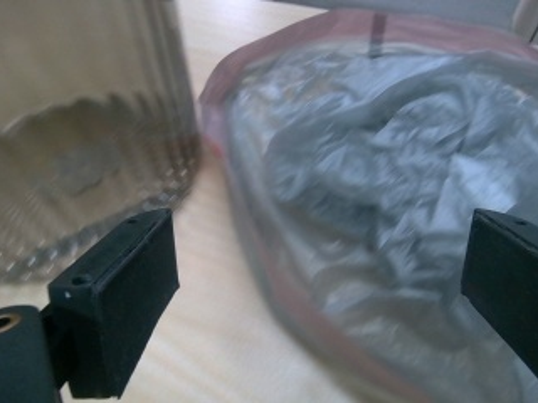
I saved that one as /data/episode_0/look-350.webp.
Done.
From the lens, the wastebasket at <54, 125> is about 162 millimeters away.
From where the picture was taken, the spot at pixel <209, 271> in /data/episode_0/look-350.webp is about 194 millimeters away.
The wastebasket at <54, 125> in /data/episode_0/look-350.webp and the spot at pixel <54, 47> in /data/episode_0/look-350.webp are 34 millimeters apart.
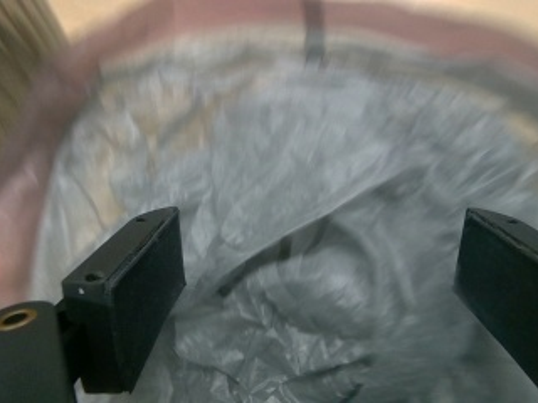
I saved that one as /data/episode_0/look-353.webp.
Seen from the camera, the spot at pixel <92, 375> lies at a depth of 69 millimeters.
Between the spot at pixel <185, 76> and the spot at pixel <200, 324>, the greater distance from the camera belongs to the spot at pixel <185, 76>.
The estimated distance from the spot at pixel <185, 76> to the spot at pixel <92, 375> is 165 millimeters.
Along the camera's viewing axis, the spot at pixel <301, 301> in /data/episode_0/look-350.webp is 176 millimeters out.
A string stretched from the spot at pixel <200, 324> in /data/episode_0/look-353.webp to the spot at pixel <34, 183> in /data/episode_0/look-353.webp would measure 114 millimeters.
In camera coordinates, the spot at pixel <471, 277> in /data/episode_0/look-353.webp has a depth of 90 millimeters.
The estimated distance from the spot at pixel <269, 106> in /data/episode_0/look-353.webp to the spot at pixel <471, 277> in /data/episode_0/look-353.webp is 126 millimeters.
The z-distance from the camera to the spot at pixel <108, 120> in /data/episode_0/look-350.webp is 176 millimeters.
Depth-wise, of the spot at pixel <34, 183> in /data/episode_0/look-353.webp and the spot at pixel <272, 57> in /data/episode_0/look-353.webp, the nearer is the spot at pixel <34, 183> in /data/episode_0/look-353.webp.
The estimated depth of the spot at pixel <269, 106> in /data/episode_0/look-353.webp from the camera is 184 millimeters.
